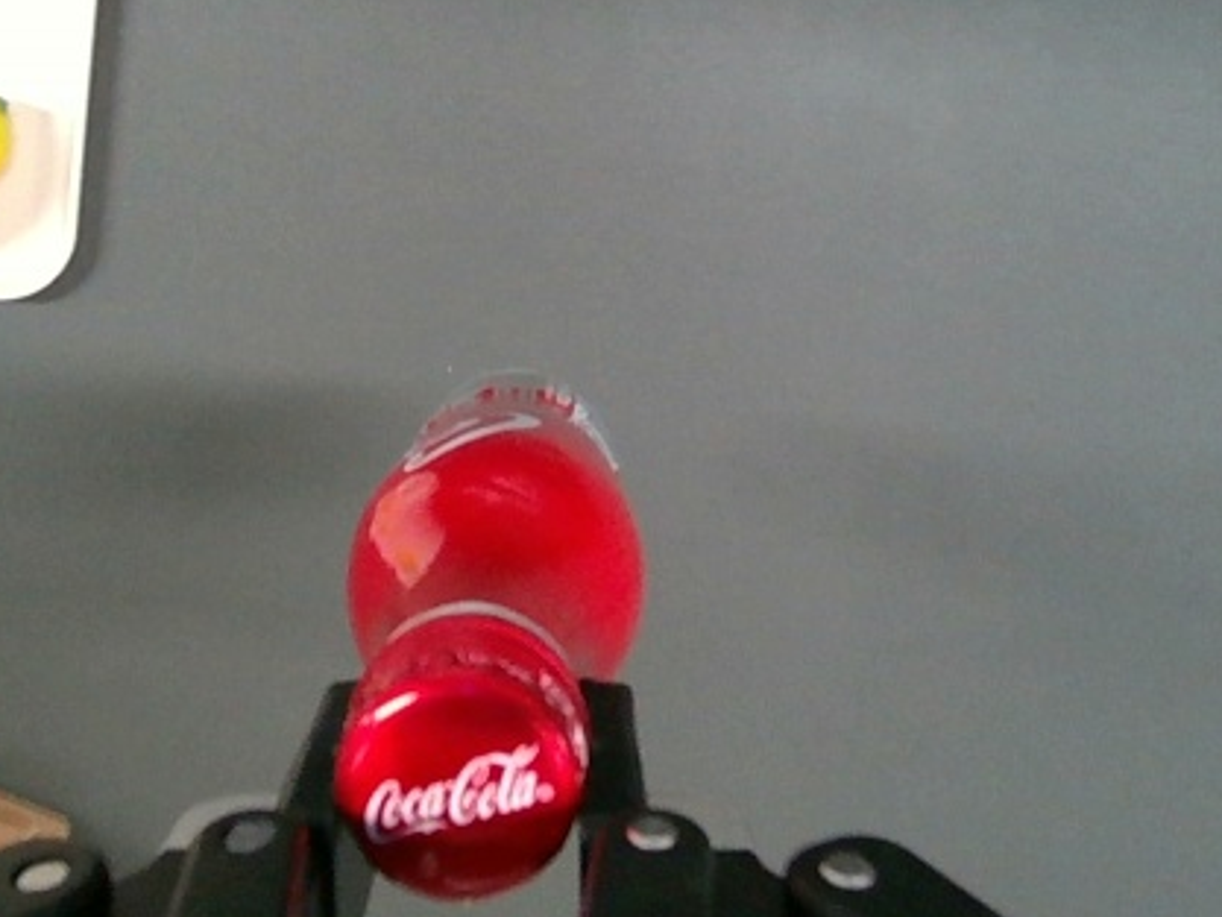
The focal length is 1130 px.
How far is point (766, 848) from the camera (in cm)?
58.9
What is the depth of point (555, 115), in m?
0.509
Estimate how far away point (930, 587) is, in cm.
56.3
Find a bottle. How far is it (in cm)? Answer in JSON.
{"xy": [499, 563], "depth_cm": 16.7}
